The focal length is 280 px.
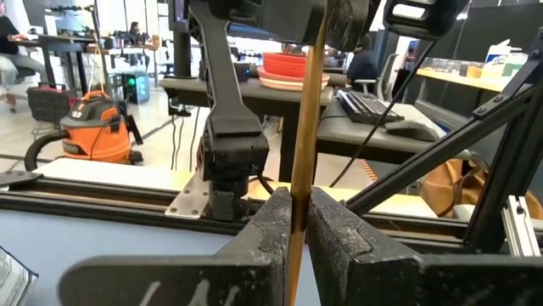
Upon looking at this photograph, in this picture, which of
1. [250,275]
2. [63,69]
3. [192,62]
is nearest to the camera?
[250,275]

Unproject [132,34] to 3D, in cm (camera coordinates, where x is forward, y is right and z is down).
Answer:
(380.4, -197.1, -168.9)

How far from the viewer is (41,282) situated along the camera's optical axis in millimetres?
284

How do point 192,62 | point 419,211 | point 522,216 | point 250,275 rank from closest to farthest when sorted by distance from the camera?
point 250,275 < point 522,216 < point 419,211 < point 192,62

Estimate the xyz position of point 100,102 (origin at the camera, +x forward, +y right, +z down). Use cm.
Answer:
(210.8, -134.2, -41.0)

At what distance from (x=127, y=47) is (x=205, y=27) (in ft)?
13.396

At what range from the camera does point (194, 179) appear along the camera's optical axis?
47.2 centimetres

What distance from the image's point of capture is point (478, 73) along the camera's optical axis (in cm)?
184.7

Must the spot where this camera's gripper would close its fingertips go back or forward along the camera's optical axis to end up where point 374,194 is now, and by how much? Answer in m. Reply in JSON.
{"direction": "forward", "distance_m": 0.238}

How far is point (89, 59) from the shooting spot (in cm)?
341.9

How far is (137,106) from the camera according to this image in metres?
3.809

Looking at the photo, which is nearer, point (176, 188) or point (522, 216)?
point (522, 216)

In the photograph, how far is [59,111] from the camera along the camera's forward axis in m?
2.974

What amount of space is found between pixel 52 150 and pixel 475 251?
281.7 centimetres

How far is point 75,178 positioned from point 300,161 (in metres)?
0.515

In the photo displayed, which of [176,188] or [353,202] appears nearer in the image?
[353,202]

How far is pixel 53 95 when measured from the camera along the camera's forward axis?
2.913 m

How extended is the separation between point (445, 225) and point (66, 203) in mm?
557

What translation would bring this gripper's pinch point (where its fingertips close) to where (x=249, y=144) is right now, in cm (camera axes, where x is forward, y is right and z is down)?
(23.1, -4.0, -3.2)

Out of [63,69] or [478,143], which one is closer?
[478,143]

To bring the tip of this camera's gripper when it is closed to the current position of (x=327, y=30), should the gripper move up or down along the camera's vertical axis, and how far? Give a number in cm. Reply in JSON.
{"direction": "up", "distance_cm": 5.4}

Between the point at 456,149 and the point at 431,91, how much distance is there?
2659 millimetres

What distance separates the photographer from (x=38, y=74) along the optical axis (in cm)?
329.4

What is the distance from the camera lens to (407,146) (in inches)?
23.53

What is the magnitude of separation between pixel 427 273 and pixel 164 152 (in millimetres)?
2753

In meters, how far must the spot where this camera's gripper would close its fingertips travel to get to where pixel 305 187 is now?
0.014

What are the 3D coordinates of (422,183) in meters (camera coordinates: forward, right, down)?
(1.110, 0.606, 0.112)
